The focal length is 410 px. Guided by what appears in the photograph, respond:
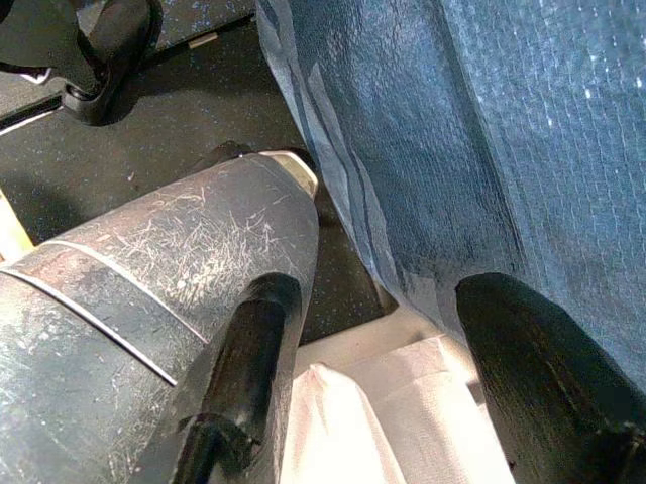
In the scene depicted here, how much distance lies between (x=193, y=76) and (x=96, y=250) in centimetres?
53.8

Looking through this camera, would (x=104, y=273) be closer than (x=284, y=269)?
Yes

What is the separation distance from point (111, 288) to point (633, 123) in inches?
4.55

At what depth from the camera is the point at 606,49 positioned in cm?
8.4

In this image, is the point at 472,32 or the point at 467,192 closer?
the point at 472,32

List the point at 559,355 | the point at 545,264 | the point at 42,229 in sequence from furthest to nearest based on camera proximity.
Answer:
the point at 42,229
the point at 545,264
the point at 559,355

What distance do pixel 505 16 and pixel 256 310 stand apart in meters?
0.09

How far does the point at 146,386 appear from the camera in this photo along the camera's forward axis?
0.261 feet

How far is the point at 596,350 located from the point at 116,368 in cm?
8.4

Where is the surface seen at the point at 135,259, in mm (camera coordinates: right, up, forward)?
(-44, -5, 96)

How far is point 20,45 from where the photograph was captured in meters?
0.29

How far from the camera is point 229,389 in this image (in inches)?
2.41

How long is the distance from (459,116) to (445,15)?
0.100ft

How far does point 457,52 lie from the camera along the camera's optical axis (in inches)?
4.45

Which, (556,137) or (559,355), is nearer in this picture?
(559,355)

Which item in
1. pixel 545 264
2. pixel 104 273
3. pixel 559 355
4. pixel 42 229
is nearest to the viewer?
pixel 559 355

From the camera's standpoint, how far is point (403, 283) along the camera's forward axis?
0.27m

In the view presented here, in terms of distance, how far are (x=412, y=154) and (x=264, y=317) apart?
0.360 ft

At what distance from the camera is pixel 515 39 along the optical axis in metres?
0.10

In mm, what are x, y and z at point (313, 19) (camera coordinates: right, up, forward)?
(-4, 110, 204)

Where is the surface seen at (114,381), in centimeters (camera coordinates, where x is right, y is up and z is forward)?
(-3.9, -2.7, 7.6)

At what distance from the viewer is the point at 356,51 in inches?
6.58

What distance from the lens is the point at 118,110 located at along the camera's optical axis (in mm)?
572
